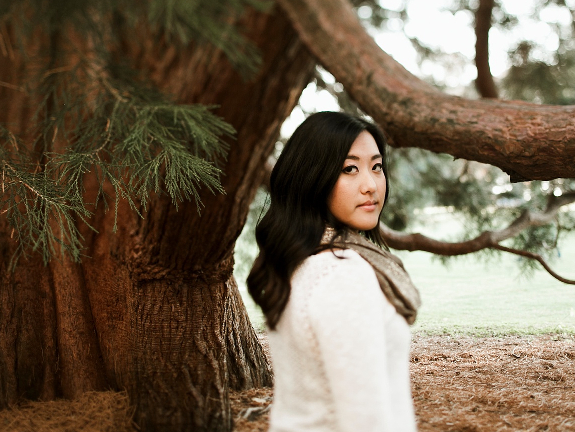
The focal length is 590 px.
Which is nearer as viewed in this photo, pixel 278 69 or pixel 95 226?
pixel 278 69

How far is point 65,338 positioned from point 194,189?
1017 mm

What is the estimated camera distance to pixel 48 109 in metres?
2.45

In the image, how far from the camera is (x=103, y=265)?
243 cm

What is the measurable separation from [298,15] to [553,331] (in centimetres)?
260

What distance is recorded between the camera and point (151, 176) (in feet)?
5.67

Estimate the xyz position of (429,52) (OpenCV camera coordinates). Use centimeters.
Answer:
(112, -129, 457)

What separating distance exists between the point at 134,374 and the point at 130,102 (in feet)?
3.37

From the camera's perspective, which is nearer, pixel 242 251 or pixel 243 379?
pixel 243 379

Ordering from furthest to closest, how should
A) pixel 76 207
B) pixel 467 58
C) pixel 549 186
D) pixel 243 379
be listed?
pixel 467 58 → pixel 549 186 → pixel 243 379 → pixel 76 207

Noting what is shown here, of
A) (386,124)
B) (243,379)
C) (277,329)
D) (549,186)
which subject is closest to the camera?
(277,329)

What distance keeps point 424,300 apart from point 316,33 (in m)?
2.55

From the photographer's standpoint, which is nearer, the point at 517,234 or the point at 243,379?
the point at 243,379

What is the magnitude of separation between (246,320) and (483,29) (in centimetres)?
192

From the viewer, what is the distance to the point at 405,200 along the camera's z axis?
433cm

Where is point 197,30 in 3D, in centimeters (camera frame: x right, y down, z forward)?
(-21, -43, 135)

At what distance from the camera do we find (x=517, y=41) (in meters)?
4.16

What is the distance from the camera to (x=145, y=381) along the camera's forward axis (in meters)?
2.17

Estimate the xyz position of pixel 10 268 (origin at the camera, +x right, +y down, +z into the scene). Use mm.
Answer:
(-921, 176, 1988)

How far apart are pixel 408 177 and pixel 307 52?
251 cm

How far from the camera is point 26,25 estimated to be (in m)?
1.38

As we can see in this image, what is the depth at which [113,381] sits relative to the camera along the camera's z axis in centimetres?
242

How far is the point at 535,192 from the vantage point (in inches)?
159
